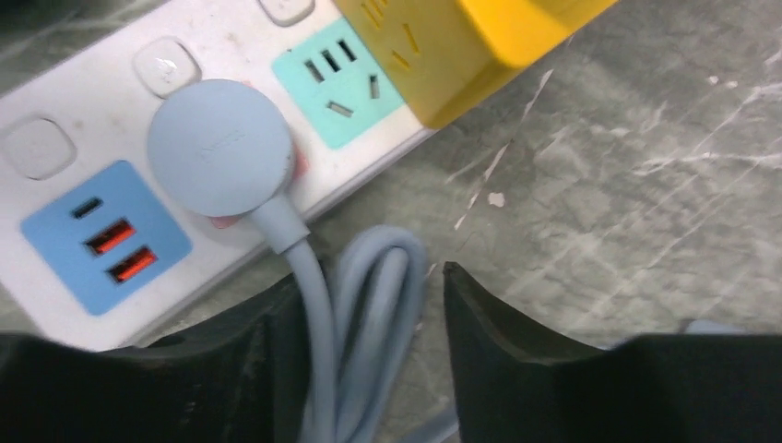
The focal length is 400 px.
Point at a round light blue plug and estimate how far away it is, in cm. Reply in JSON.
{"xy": [220, 156], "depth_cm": 10.3}
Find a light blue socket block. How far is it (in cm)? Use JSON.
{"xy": [58, 233], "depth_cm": 11.2}
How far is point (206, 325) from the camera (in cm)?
8.7
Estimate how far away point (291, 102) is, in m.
0.122
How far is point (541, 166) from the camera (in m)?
0.170
